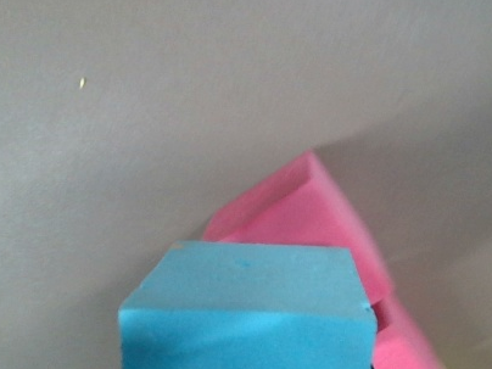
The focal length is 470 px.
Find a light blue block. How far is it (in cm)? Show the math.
Position in the image: (247, 339)
Opposite edges: (123, 356), (370, 356)
Span in the image = 370 - 123 = 247 px
Real span ≈ 5.8 cm
Distance = focal length · real span / span in the image = 470 · 5.8 / 247 = 11.0 cm
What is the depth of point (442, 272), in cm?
25.1
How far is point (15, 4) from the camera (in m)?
0.222
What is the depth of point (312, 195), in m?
0.176
